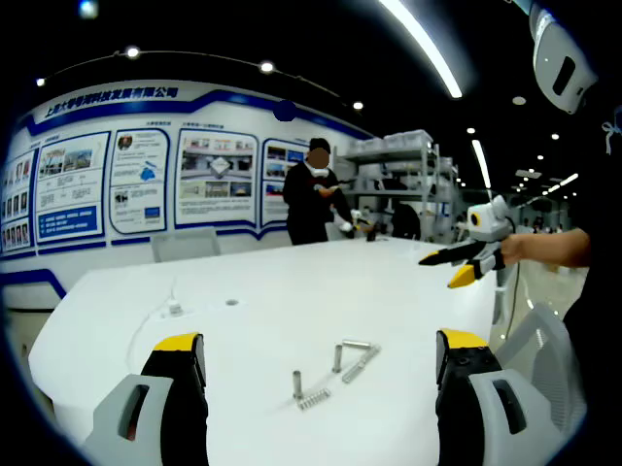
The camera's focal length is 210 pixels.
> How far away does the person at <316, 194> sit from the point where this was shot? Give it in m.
Around 1.54m
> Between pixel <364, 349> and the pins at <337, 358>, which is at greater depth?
Pixel <364, 349>
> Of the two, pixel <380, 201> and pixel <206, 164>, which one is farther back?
Pixel <380, 201>
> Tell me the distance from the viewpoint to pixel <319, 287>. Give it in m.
Around 0.69m
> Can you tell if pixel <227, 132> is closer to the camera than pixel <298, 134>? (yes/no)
Yes
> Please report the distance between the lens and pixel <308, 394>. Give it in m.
Around 0.25m
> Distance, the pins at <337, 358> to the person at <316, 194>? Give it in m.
Around 1.35m
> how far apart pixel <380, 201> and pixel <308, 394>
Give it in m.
Around 3.58m
